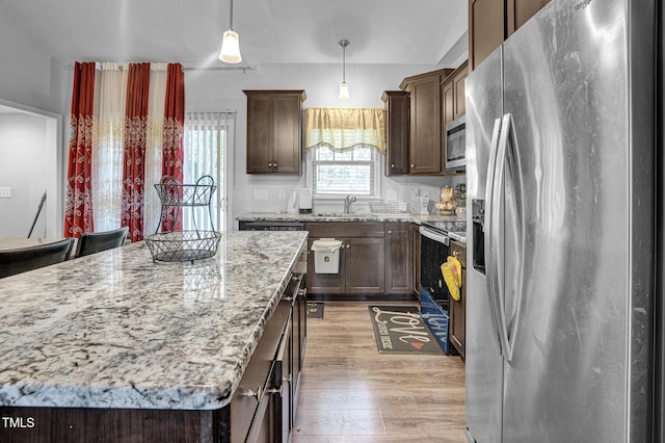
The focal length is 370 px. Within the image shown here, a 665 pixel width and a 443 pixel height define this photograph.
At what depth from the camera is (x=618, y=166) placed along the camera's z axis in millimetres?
749

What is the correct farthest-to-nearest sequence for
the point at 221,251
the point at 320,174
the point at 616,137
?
the point at 320,174
the point at 221,251
the point at 616,137

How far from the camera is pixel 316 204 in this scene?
4527 millimetres

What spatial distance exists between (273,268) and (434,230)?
6.65ft

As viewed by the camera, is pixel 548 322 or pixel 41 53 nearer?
pixel 548 322

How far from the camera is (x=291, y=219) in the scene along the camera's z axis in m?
3.75

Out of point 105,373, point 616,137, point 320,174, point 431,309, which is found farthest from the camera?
point 320,174

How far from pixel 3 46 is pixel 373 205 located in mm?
4222

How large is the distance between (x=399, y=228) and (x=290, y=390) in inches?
104

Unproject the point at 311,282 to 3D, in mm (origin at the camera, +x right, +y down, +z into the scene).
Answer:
(-218, 623, 3836)

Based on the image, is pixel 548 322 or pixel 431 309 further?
pixel 431 309

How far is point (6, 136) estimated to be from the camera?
4926 millimetres

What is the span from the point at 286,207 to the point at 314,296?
1187 mm

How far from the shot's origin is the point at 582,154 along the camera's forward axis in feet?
2.78

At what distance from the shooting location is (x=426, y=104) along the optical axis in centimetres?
377

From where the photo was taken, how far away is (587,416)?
33.4 inches

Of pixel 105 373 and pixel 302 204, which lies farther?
pixel 302 204

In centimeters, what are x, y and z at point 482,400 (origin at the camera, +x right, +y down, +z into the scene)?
(57, 68, 142)

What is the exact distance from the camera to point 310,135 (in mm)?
4383

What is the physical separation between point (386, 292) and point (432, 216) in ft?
3.06

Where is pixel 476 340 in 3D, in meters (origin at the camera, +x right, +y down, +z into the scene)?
(0.58, 0.48, 1.50)

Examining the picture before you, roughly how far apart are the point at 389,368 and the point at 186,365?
6.80 feet

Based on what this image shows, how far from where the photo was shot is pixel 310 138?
4.38 m
